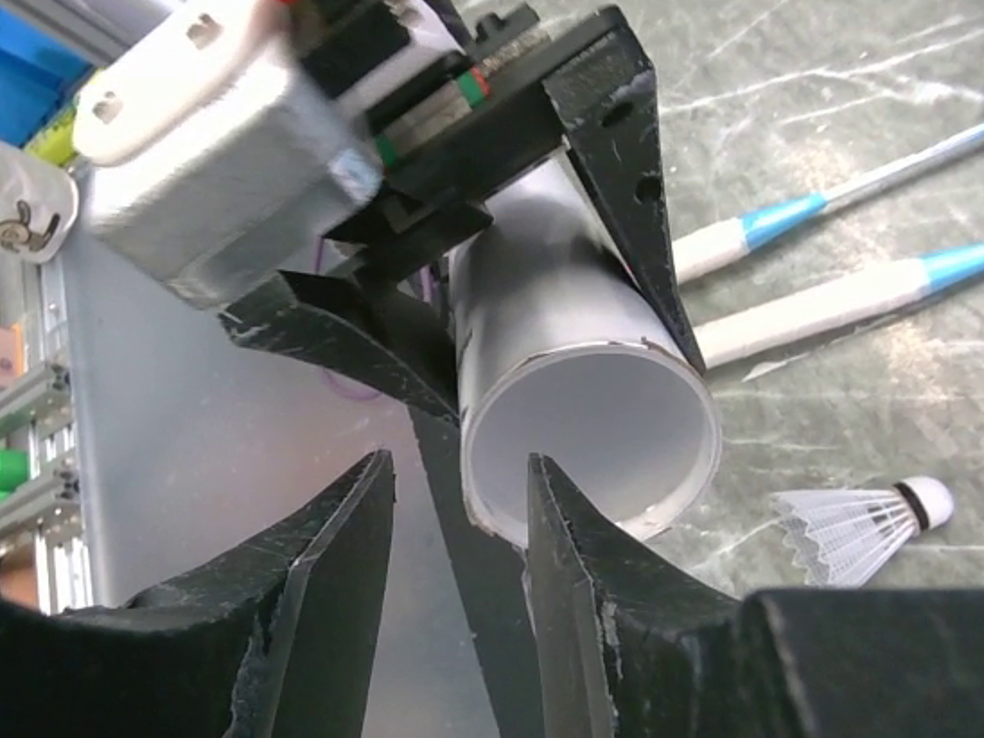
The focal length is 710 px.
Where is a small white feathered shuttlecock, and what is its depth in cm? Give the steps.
Location: (846, 534)
Opposite edges: (861, 490), (871, 576)
Span in the image = √((871 - 861)² + (576 - 490)²) = 87 px
Actual span ≈ 4.1 cm
Distance = focal length · actual span / span in the image = 710 · 4.1 / 87 = 33.5 cm
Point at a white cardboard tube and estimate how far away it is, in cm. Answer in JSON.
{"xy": [573, 376], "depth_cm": 17.4}
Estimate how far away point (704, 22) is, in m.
0.476
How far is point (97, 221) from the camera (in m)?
0.106
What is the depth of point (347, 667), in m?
0.103
